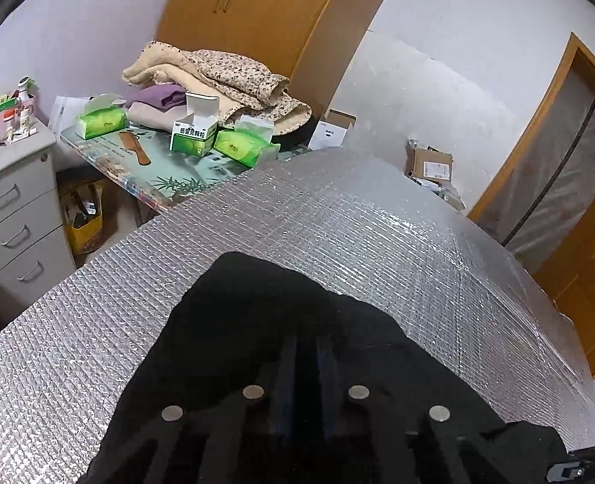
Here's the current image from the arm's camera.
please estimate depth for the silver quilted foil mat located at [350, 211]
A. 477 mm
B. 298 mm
B
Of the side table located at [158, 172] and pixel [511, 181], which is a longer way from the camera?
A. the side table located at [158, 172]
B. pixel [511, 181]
B
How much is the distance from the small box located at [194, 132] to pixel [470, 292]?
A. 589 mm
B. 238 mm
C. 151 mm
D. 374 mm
A
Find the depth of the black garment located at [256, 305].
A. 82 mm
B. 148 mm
B
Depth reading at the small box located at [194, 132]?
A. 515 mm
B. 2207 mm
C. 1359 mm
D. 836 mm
A
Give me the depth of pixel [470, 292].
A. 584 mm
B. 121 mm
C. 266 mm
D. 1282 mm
C
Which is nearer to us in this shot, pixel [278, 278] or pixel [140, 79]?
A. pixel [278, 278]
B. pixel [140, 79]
A
